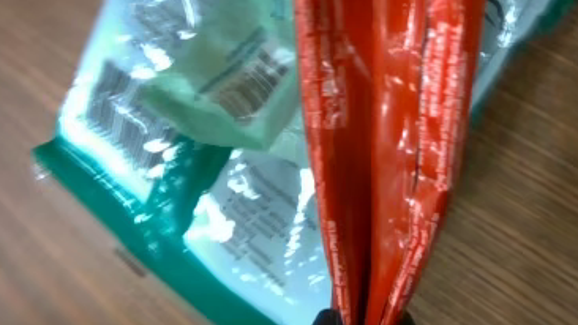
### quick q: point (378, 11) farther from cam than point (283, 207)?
no

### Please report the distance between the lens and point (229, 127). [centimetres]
Maybe 13.8 cm.

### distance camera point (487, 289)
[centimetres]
It's about 14.8 cm away.

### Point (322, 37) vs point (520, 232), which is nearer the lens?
Looks like point (322, 37).

